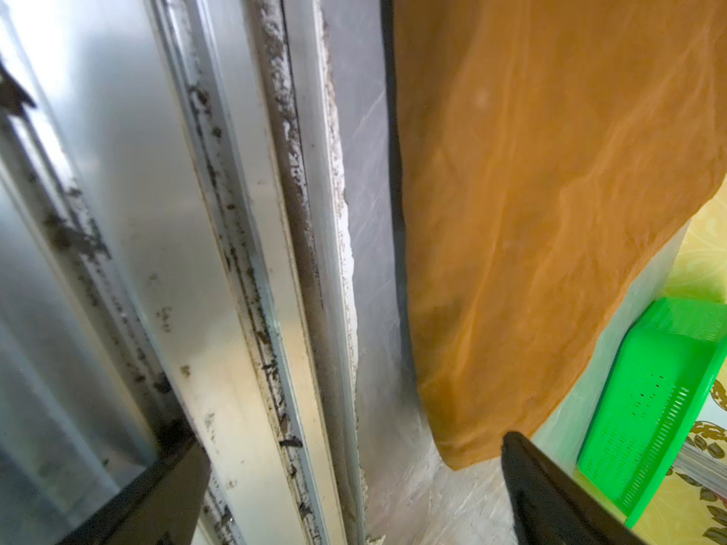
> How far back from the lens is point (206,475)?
Depth: 94 mm.
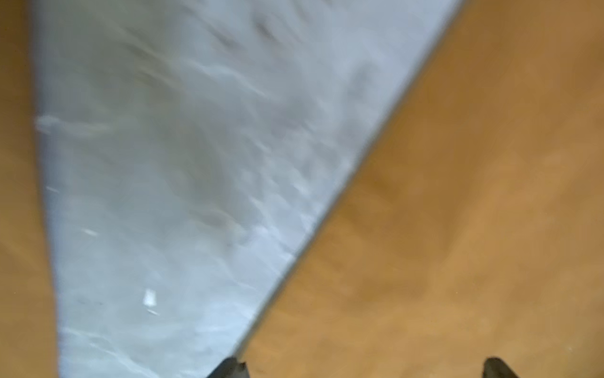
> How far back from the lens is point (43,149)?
Depth: 114 mm.
